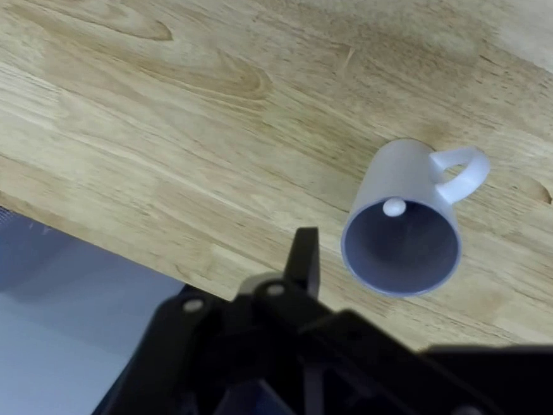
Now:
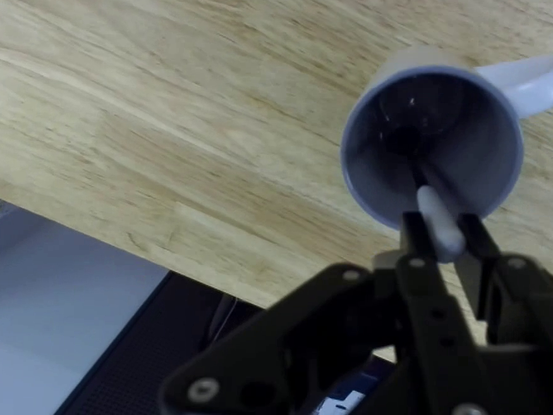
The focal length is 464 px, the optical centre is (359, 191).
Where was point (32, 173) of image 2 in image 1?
[104, 221]
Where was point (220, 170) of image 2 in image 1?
[245, 222]
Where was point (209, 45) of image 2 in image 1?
[236, 136]
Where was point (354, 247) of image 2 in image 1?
[348, 279]
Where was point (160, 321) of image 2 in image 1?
hidden
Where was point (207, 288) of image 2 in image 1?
hidden
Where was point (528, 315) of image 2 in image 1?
on the gripper
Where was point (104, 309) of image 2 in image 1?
[144, 303]
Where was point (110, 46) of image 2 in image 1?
[163, 135]
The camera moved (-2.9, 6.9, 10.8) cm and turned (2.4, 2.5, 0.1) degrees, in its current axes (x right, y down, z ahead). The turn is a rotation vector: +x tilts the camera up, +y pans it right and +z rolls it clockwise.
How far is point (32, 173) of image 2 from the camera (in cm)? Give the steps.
In image 1: (104, 221)
Lens distortion: small
With the camera's turn undone = (104, 221) rotated by (-2.4, -2.5, -0.1) degrees = (76, 242)
Disparity in y = 242 − 173 = 69 px
Pixels from centre = 242 − 191 = 51 px
Depth = (focal length × move down − pixels from centre × move ahead) ÷ disparity = (464 × 6.9 − 51 × 10.8) ÷ 69 = (3201.6 − 550.8) ÷ 69 = 2650.8 ÷ 69 = 38.4 cm
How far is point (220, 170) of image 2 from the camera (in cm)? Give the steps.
In image 1: (245, 222)
Lens distortion: small
With the camera's turn undone = (245, 222) rotated by (-2.4, -2.5, -0.1) degrees = (223, 242)
Disparity in y = 242 − 170 = 72 px
Pixels from centre = 242 − 191 = 51 px
Depth = (focal length × move down − pixels from centre × move ahead) ÷ disparity = (464 × 6.9 − 51 × 10.8) ÷ 72 = (3201.6 − 550.8) ÷ 72 = 2650.8 ÷ 72 = 36.8 cm
